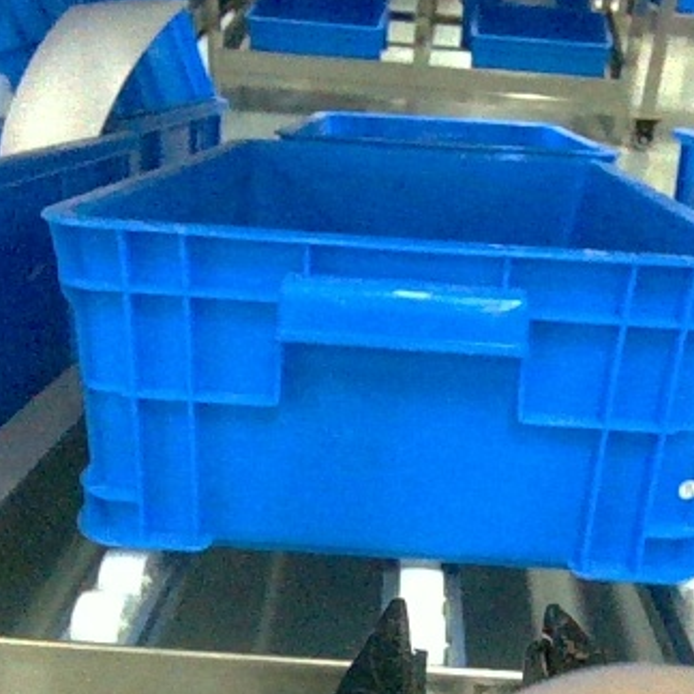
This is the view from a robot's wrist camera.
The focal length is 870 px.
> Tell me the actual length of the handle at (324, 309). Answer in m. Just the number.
0.097
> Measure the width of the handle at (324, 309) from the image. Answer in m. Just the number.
0.027
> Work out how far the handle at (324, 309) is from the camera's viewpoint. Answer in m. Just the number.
0.336
